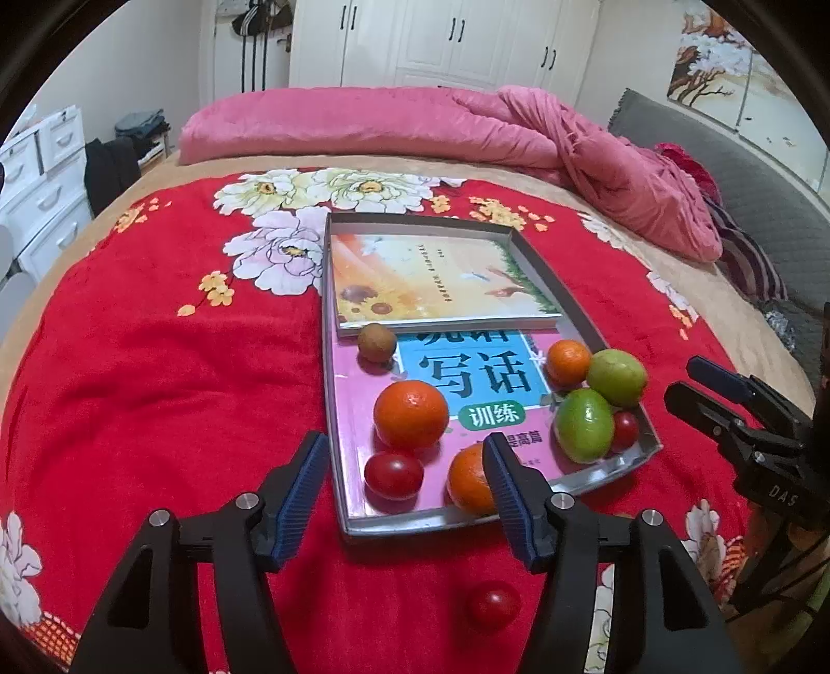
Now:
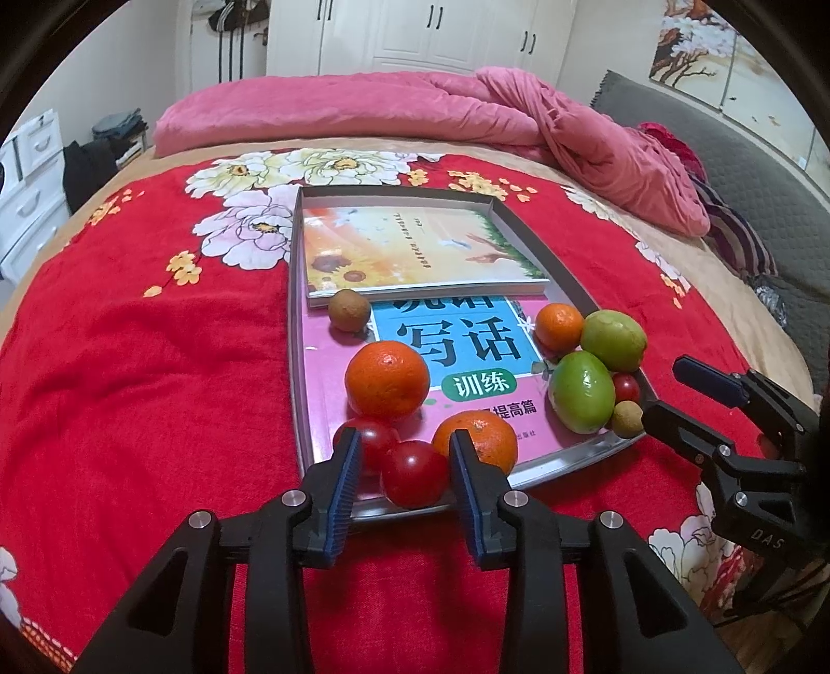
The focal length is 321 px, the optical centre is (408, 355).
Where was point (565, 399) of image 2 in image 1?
[568, 433]
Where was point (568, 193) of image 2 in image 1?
[585, 221]
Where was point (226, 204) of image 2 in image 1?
[255, 223]
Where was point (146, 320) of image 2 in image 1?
[181, 337]
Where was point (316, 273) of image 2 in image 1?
[346, 303]
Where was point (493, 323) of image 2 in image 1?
[507, 356]
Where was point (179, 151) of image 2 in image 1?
[205, 160]
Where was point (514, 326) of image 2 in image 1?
[526, 360]
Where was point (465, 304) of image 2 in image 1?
[482, 337]
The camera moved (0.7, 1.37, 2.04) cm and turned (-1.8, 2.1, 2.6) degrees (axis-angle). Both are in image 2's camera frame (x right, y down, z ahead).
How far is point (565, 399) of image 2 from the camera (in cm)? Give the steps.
In image 1: (568, 433)
Lens distortion: too large to triangulate
Estimated depth ≈ 16.7 cm
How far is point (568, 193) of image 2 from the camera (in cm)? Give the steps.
In image 1: (585, 221)
Lens distortion: too large to triangulate
Estimated depth ≈ 44.4 cm
